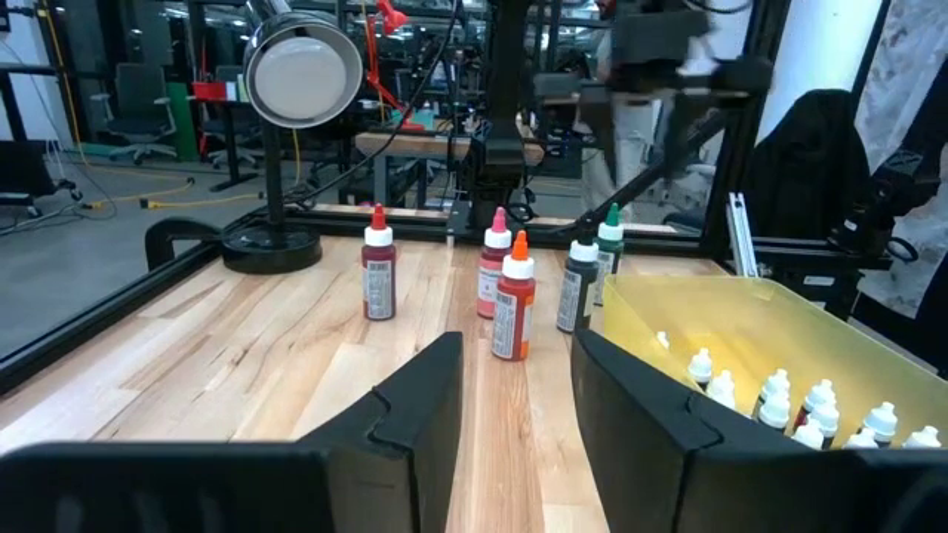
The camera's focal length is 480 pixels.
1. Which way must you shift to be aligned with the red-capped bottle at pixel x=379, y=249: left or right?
left
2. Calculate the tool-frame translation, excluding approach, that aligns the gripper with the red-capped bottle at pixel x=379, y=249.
10.9 centimetres to the left, 8.8 centimetres down
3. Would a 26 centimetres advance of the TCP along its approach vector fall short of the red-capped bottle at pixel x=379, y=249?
yes
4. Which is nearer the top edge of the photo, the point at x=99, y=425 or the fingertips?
the fingertips
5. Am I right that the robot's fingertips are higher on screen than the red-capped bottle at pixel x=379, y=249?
no
